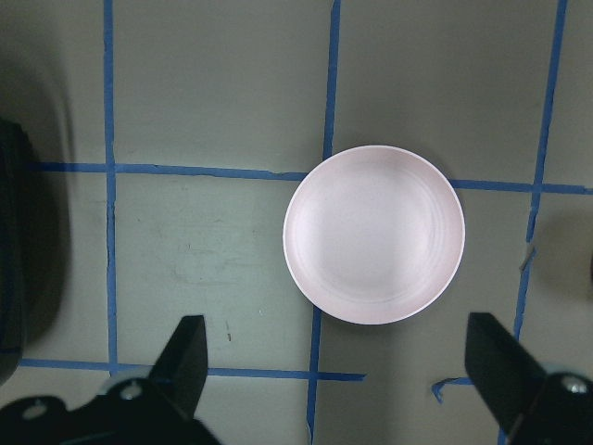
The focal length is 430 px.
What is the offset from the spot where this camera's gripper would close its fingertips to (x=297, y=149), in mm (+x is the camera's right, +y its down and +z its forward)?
(-18, -117, 318)

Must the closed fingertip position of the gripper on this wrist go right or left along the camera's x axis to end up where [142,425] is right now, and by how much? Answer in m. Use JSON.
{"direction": "left", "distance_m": 0.044}

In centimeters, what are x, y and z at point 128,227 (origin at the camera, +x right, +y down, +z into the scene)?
(-19.8, 0.8, 48.8)

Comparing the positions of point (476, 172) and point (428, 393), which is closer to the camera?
point (476, 172)

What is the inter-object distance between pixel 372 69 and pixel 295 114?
0.312 feet

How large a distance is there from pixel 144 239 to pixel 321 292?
209 mm

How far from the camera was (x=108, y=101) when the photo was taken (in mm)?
466

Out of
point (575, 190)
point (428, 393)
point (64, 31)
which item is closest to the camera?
point (64, 31)

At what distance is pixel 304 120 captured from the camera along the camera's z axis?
47.3 centimetres

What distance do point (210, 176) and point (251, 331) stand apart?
0.186 meters

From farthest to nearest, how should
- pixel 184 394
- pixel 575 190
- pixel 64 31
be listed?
pixel 575 190 → pixel 64 31 → pixel 184 394

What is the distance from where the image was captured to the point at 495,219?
493 mm

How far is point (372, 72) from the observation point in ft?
1.528

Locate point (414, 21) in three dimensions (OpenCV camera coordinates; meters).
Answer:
(0.117, -0.211, 0.458)

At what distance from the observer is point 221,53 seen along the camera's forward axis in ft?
1.511

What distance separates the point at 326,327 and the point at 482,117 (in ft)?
0.968

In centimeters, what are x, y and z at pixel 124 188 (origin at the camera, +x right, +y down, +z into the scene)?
(-19.9, -3.6, 48.1)

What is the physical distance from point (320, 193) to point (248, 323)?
0.174 metres

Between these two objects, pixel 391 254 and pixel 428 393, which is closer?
pixel 391 254

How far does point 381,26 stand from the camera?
458 mm

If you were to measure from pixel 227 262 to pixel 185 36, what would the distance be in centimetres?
24.9

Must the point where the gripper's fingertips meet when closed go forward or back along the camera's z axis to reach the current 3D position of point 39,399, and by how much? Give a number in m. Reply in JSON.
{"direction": "back", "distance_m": 0.064}

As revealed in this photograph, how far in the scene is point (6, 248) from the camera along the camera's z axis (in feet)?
1.413

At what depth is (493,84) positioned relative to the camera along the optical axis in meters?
0.469

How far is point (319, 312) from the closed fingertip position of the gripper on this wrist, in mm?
355

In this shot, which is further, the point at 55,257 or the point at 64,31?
the point at 55,257

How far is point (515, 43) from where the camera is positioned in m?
0.463
